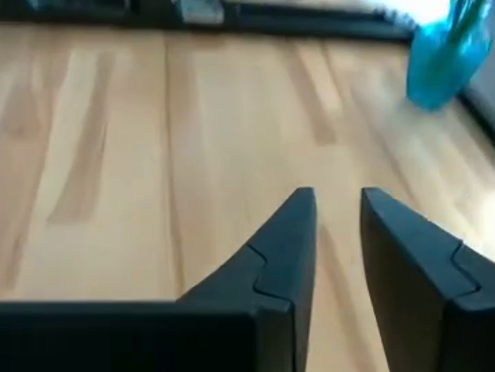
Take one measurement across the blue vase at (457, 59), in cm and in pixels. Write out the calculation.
Physical size ≈ 8.9 cm
Opposite edges: (408, 72), (487, 52)
Size in the image = √((487 − 408)² + (72 − 52)²) = 81 px
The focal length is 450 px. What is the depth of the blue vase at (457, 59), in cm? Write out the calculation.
Depth = focal length × physical size ÷ size in the image = 450 × 8.9 ÷ 81 = 49.4 cm
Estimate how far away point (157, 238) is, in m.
0.329
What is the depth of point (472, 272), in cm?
6.5
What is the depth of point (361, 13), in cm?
66.3
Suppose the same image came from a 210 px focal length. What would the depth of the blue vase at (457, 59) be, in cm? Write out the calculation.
Depth = focal length × physical size ÷ size in the image = 210 × 8.9 ÷ 81 = 23.1 cm
